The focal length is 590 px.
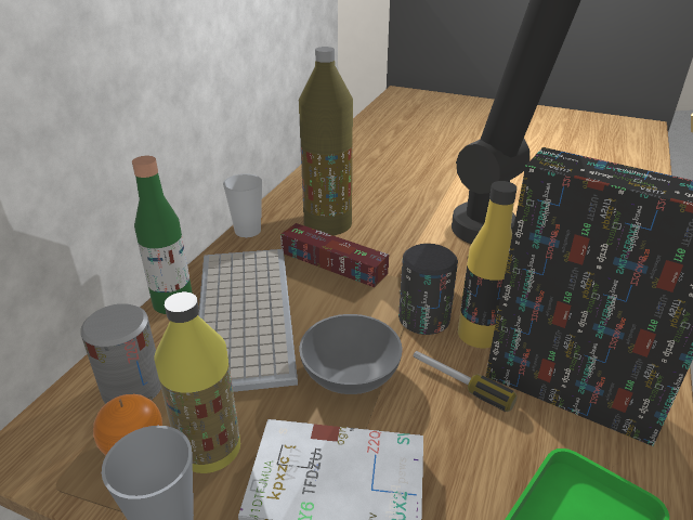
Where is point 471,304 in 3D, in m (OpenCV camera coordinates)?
(0.165, 0.059, 0.774)

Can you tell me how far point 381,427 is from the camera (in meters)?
0.69

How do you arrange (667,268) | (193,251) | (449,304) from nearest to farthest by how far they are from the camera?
(667,268) < (449,304) < (193,251)

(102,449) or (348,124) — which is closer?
(102,449)

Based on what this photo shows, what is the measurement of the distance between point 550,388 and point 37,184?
771mm

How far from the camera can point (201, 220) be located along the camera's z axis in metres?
1.29

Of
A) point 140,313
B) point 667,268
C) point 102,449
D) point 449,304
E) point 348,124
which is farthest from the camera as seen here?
point 348,124

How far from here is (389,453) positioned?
2.042 feet

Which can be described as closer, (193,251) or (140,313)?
(140,313)

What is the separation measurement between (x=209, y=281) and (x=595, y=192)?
56.7cm

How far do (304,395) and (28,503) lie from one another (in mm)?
314

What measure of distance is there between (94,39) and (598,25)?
3.855 ft

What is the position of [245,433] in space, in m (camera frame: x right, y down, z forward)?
(-0.117, 0.201, 0.680)

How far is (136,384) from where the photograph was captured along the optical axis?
69.0 cm

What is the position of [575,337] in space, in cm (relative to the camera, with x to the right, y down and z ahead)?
(25.6, 8.6, 65.5)

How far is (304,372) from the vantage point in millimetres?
763

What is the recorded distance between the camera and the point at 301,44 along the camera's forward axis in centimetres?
154.8

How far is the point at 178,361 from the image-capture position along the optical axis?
0.55m

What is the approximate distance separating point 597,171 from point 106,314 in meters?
0.56

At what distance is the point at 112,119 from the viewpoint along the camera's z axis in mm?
981

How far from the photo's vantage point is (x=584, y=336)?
2.128ft

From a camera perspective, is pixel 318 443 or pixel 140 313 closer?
pixel 318 443

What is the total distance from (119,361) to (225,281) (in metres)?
0.26
